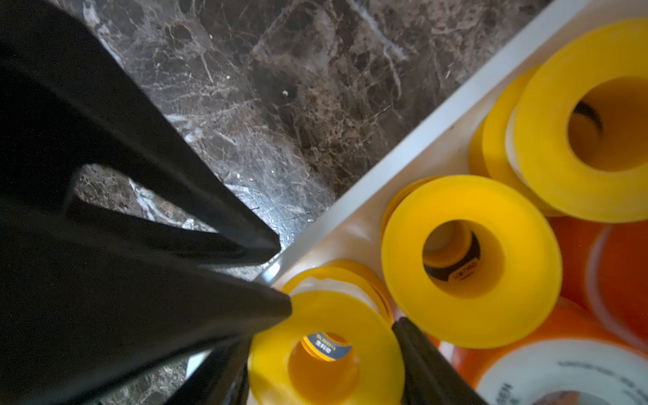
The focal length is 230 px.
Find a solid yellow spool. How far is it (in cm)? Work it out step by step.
Location: (291, 378)
Opposite edges: (251, 347), (399, 347)
Size in pixels = 399 - 251 = 148 px
Actual size ≈ 5.2 cm
Depth = focal length × actual size / size in pixels = 230 × 5.2 / 148 = 8.1 cm
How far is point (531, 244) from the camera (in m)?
0.078
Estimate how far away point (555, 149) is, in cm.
7.5
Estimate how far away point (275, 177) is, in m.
0.145
